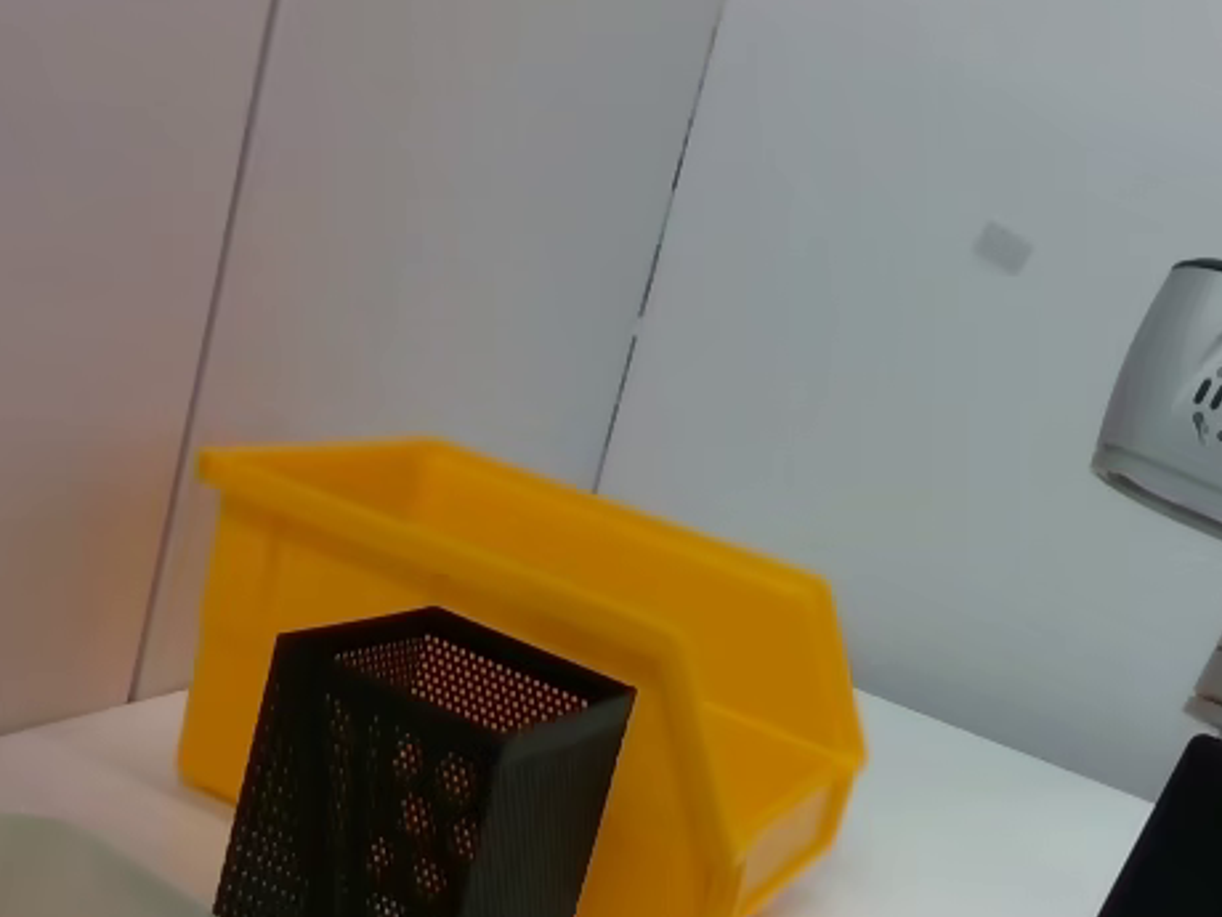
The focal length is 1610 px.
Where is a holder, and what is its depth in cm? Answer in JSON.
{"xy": [415, 865], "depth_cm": 40.0}
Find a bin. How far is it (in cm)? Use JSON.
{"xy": [697, 695], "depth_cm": 48.8}
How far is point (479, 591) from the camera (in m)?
0.505
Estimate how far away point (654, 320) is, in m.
0.994
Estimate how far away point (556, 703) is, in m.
0.462
